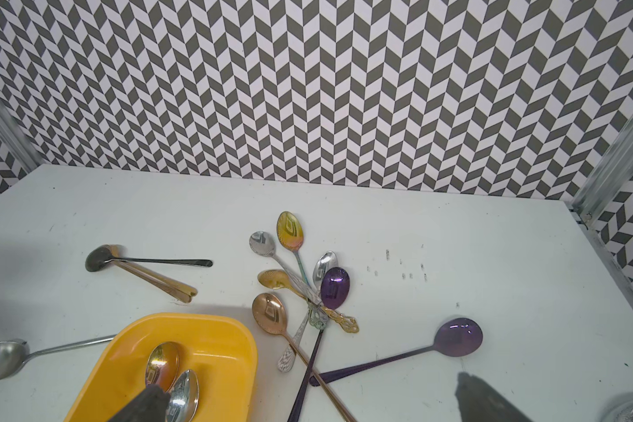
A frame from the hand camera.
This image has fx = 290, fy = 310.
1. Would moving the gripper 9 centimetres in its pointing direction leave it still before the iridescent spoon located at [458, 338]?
Yes.
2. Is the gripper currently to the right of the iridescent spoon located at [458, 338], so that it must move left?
No.
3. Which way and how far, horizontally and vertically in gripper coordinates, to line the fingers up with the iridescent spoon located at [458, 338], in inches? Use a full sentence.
The in-plane displacement from the gripper axis to the iridescent spoon located at [458, 338] amounts to 7.8 inches to the right and 7.4 inches down.
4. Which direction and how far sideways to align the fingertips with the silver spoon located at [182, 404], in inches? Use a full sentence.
Measured sideways from the fingers, the position of the silver spoon located at [182, 404] is 4.5 inches to the left.
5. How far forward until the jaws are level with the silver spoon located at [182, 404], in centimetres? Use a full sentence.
For the fingertips to be even with the silver spoon located at [182, 404], the arm must advance 12.9 centimetres.
